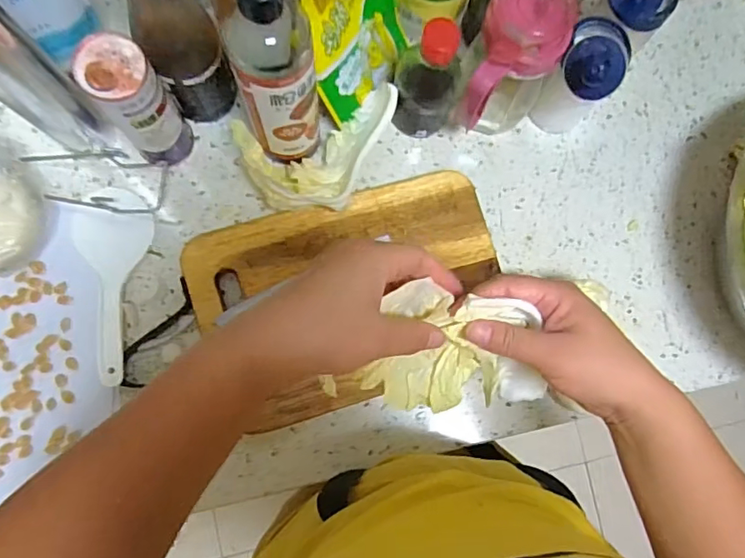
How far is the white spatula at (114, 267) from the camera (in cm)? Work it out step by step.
Opposite edges: (77, 205), (116, 387)
True size ≈ 17.6 cm
Size in pixels = sqrt((116 - 77)^2 + (387 - 205)^2) = 186 px
Focal length ≈ 550 px
Depth = focal length * true size / size in pixels = 550 * 17.6 / 186 = 52.0 cm
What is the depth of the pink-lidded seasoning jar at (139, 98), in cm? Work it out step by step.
Opposite edges: (87, 36), (180, 161)
True size ≈ 13.7 cm
Size in pixels = sqrt((180 - 87)^2 + (161 - 36)^2) = 156 px
Depth = focal length * true size / size in pixels = 550 * 13.7 / 156 = 48.3 cm
